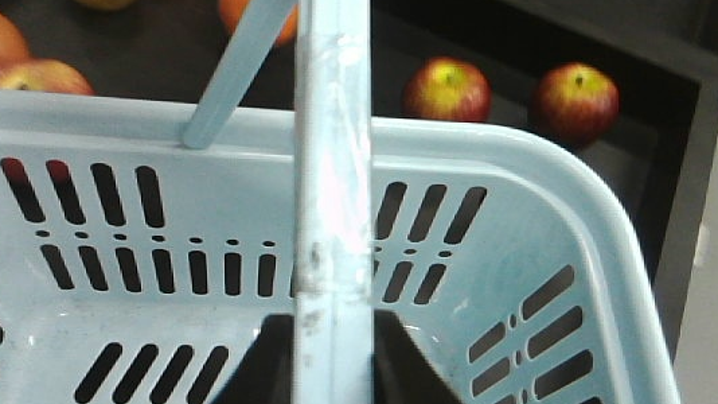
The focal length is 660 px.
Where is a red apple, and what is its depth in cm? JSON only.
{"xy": [448, 90], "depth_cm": 56.0}
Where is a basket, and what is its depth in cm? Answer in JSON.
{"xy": [117, 260], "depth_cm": 31.8}
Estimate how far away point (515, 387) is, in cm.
29.3
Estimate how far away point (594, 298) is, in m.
0.24
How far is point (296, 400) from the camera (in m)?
0.10
